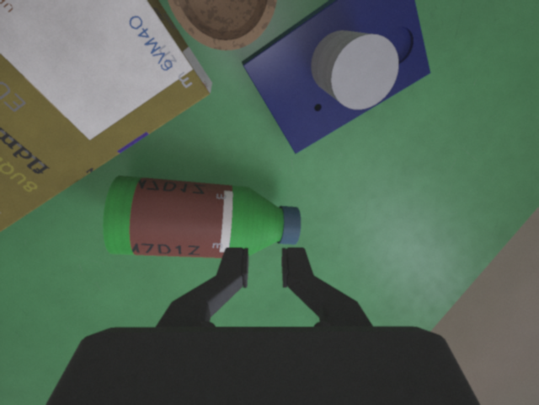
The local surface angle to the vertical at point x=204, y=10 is 90 degrees.
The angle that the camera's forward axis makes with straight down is 34 degrees.
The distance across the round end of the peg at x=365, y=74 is 1.3 in.
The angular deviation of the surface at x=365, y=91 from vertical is 90 degrees.
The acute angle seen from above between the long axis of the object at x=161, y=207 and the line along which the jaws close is 10 degrees.
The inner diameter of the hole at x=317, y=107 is 0.2 in.
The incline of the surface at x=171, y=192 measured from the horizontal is 74 degrees.
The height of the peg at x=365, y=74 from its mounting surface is 1.6 in.
